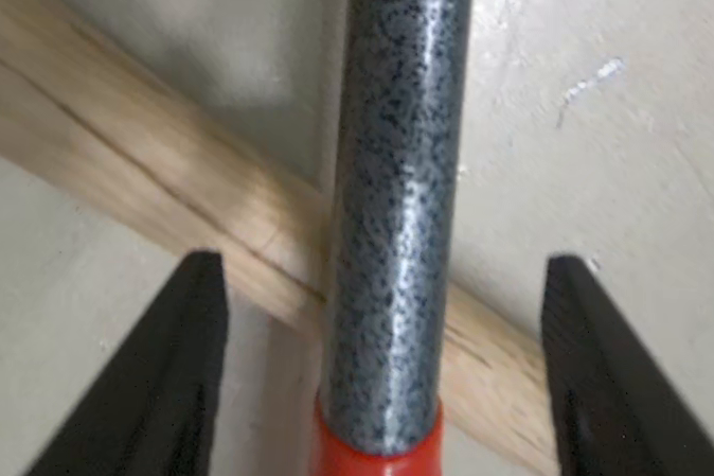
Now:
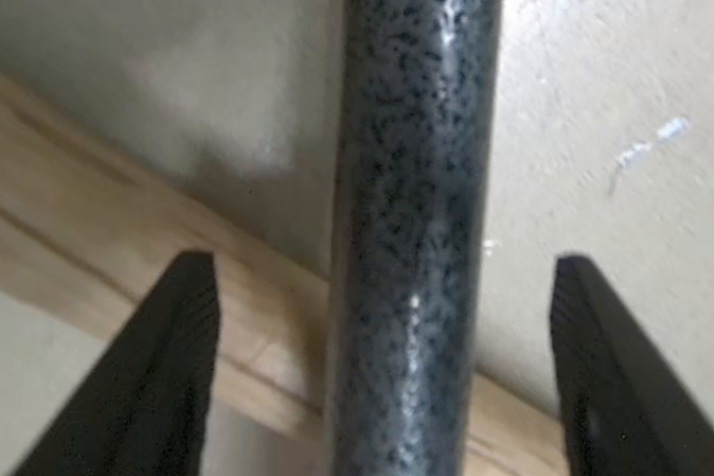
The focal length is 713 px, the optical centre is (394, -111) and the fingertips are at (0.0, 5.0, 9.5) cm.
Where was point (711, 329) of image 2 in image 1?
[643, 249]
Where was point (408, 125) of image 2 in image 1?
[401, 82]
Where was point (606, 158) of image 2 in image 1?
[555, 94]
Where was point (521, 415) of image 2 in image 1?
[487, 316]
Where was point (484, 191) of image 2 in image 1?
[459, 128]
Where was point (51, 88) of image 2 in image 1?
[92, 16]
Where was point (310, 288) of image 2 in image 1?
[312, 196]
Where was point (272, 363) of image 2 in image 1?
[280, 250]
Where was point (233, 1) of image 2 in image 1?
out of view
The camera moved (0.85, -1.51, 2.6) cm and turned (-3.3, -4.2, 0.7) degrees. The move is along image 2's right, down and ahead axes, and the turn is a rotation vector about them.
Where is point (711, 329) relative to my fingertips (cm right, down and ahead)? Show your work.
Same point in image 1: (643, 249)
Lens distortion: small
Corrected for the turn = (643, 249) rotated by (3.3, 4.2, -0.7) degrees = (700, 205)
Shift in y = 205 - 329 = -124 px
Pixels from centre = 205 - (-111) = 316 px
Depth = (focal length * move down - pixels from centre * move ahead) / shift = (713 * (-1.51) - 316 * 2.6) / (-124) = (-1076.63 - 821.6) / (-124) = -1898.23 / (-124) = 15.3 cm
Right of the camera ~ 6.9 cm
Down from the camera ~ 8.9 cm
Offset = (right, down, depth) - fingertips = (6.9, 8.9, 15.3) - (0.0, 5.0, 9.5) = (6.9, 3.9, 5.8) cm
Would closing now pinch that exact spot? no
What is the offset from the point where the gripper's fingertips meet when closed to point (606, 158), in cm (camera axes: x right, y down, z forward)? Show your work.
Same point in image 1: (555, 94)
Lens distortion: small
Corrected for the turn = (555, 94) rotated by (3.3, 4.2, -0.7) degrees = (610, 51)
Shift in y = 51 - 158 = -107 px
Pixels from centre = 51 - (-111) = 162 px
Depth = (focal length * move down - pixels from centre * move ahead) / shift = (713 * (-1.51) - 162 * 2.6) / (-107) = (-1076.63 - 421.2) / (-107) = -1497.83 / (-107) = 14.0 cm
Right of the camera ~ 4.2 cm
Down from the camera ~ 5.0 cm
Offset = (right, down, depth) - fingertips = (4.2, 5.0, 14.0) - (0.0, 5.0, 9.5) = (4.2, 0.0, 4.5) cm
Would closing now pinch that exact spot? no
